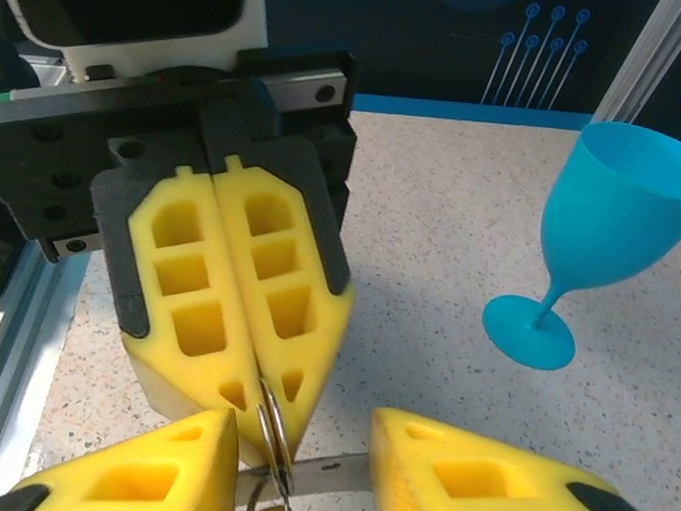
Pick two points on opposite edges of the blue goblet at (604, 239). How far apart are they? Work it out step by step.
Physical span ≈ 18.2 cm
Endpoints: (535, 367), (662, 134)
Span in the image = √((662 − 535)² + (367 − 134)²) = 265 px
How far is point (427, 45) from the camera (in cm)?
66.7
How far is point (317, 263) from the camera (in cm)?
11.1
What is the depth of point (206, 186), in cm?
11.3
